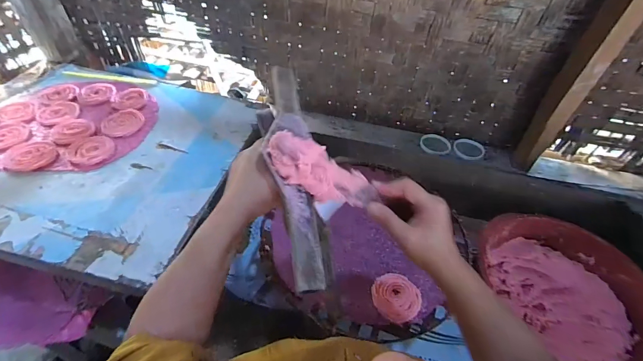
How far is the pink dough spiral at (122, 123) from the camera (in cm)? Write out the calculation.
Edges: (100, 128), (145, 119)
Actual span ≈ 10.5 cm
Span in the image = √((145 − 100)² + (128 − 119)²) = 46 px
Focal length ≈ 330 px
Distance = focal length × actual span / span in the image = 330 × 10.5 / 46 = 75.3 cm
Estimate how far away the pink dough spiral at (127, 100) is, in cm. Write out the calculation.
Edges: (111, 100), (148, 98)
Actual span ≈ 9.2 cm
Span in the image = √((148 − 111)² + (100 − 98)²) = 37 px
Distance = focal length × actual span / span in the image = 330 × 9.2 / 37 = 82.1 cm
